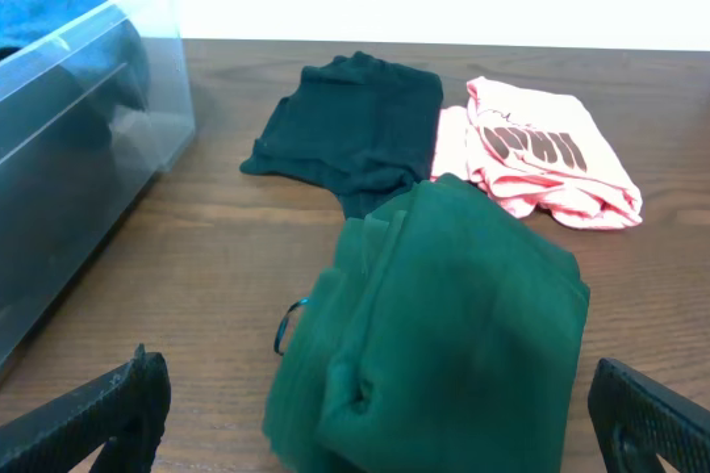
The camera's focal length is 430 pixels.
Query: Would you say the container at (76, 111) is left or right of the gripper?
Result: Pretty sure it's left.
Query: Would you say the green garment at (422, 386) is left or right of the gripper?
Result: Pretty sure it's right.
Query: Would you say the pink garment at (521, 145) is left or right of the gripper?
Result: Pretty sure it's right.
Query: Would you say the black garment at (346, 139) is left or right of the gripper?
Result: Pretty sure it's left.
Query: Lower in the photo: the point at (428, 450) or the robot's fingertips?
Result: In the photo, the point at (428, 450) appears lower than the robot's fingertips.
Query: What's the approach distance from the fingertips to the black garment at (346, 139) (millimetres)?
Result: Something like 293 millimetres.
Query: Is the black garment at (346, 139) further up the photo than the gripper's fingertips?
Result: Yes.
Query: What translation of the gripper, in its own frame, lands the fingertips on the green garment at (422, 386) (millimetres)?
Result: It's 17 millimetres right, 54 millimetres down and 57 millimetres forward in the gripper's frame.
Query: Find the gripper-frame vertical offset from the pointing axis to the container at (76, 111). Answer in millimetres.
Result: In the end effector's frame, the vertical correction needed to align with the container at (76, 111) is 35 millimetres up.
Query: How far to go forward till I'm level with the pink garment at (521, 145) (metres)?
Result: I'd say 0.250 metres.
